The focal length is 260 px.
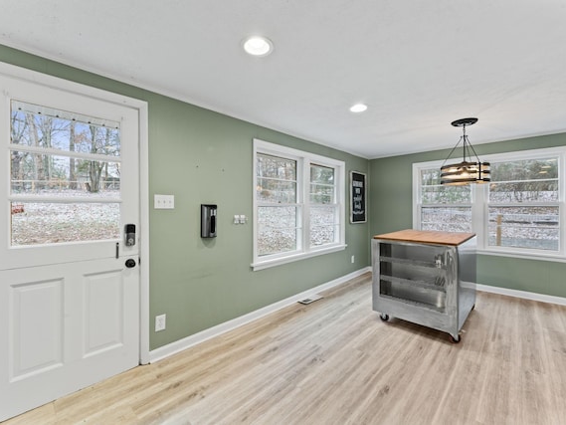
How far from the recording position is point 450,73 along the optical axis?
6.74 feet

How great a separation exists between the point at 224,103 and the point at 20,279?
6.92 feet

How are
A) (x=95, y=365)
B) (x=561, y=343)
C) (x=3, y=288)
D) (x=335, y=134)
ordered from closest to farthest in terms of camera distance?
(x=3, y=288)
(x=95, y=365)
(x=561, y=343)
(x=335, y=134)

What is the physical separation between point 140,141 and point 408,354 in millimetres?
3050

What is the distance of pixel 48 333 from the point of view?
181 cm

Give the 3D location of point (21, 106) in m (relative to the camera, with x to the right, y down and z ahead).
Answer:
(-1.71, -0.70, 1.71)

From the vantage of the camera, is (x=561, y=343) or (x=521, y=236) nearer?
(x=561, y=343)

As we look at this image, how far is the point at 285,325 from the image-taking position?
3.01 m

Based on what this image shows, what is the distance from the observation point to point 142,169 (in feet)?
7.22

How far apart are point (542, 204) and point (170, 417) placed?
16.7 feet

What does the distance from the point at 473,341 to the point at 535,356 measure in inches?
17.7

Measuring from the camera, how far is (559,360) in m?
2.34

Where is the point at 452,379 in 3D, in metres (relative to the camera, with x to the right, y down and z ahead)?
(1.34, 1.32, 2.11)

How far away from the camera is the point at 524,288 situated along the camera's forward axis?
3.93 meters

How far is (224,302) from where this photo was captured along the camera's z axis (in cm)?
283

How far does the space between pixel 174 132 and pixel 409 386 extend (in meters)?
2.87

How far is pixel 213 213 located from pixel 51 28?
1690mm

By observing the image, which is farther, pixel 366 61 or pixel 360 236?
pixel 360 236

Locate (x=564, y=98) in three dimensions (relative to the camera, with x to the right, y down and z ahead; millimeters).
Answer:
(2661, -1083, 2531)

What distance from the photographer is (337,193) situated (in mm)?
4709

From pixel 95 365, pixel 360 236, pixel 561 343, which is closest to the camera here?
pixel 95 365

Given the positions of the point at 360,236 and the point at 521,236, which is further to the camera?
the point at 360,236

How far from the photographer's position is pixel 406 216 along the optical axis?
502 cm
